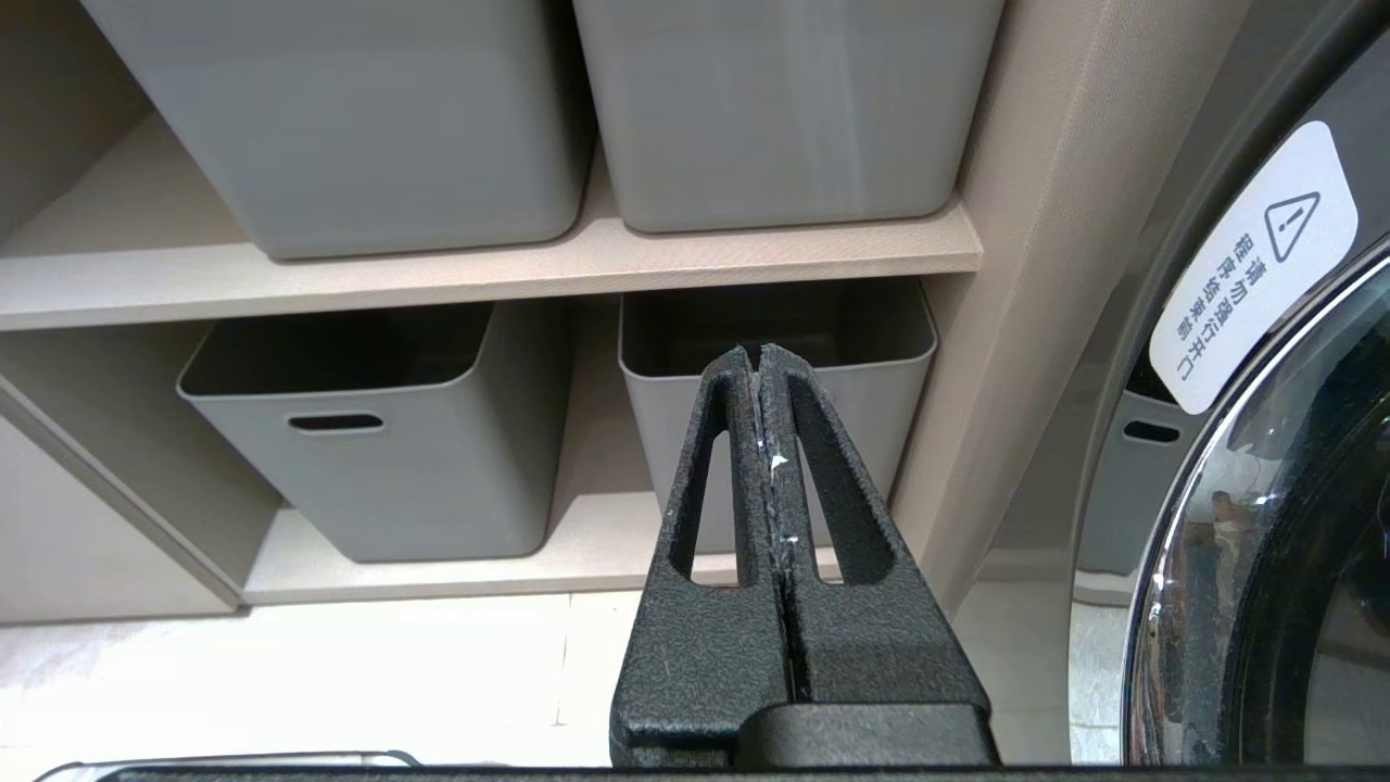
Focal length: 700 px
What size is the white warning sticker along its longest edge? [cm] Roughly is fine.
9
